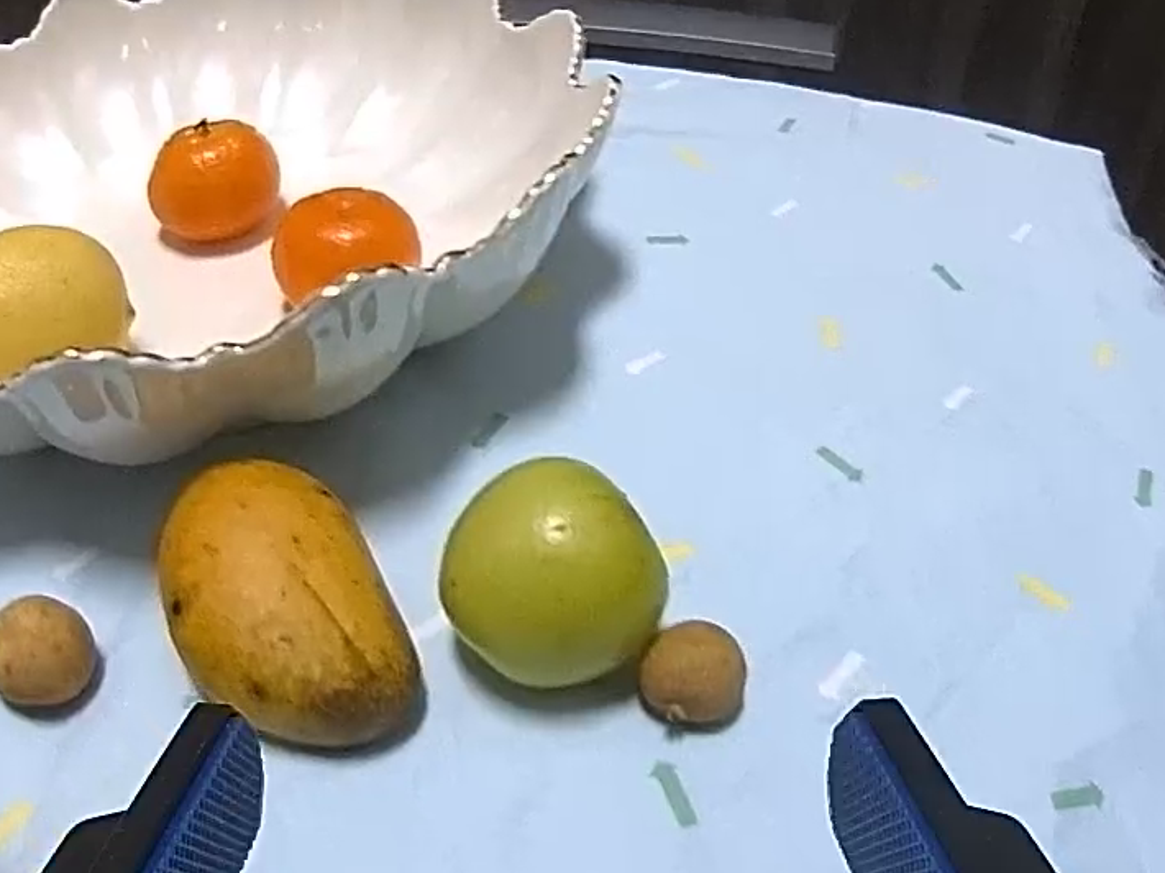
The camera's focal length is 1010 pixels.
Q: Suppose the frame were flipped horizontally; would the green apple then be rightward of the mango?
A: No.
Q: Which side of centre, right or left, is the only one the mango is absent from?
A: Right.
